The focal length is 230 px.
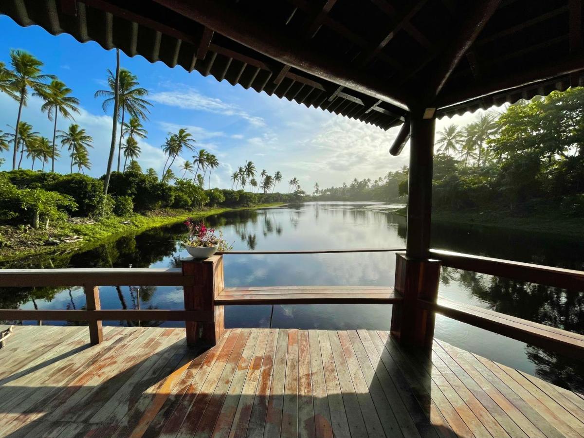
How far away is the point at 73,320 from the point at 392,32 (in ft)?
12.0

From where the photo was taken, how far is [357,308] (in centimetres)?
816

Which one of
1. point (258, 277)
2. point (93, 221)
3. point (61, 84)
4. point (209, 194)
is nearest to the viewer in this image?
point (258, 277)

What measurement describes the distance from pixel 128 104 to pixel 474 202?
37.6 meters

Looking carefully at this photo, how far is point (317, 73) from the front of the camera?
5.31ft

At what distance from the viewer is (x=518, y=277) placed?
6.31 ft

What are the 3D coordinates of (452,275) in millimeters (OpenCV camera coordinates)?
(8645, 3030, 12234)

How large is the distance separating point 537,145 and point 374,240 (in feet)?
50.1

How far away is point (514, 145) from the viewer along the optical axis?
20125 mm

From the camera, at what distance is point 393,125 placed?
2943mm

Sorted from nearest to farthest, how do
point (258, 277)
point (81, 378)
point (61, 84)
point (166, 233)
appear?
point (81, 378) → point (258, 277) → point (166, 233) → point (61, 84)

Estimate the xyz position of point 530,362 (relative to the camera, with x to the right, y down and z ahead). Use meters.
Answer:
(5.56, 3.36, 5.30)

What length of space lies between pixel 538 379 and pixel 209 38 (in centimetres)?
371

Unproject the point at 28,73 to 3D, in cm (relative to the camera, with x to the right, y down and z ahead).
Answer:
(-2364, -1308, 2036)

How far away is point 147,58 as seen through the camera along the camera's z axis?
154 cm

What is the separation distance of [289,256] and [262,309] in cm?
809

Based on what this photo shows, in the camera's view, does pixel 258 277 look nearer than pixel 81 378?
No

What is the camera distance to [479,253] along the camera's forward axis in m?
14.0

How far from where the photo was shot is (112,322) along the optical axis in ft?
24.8

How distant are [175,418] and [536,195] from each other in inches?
1122

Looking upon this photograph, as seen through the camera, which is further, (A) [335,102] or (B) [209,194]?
(B) [209,194]

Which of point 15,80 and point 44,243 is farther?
point 15,80

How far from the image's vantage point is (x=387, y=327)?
265 inches
